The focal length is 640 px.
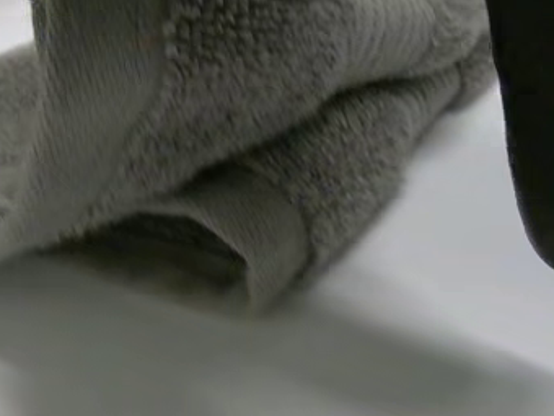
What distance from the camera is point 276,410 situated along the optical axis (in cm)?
16.6

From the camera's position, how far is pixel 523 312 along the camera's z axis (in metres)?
0.179

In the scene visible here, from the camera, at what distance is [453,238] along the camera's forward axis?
20.5 centimetres

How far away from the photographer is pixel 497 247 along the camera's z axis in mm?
200

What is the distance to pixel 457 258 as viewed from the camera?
0.653 feet

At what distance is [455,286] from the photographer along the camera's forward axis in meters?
0.190

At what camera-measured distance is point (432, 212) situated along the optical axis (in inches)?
8.52

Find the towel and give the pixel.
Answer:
[196, 106]
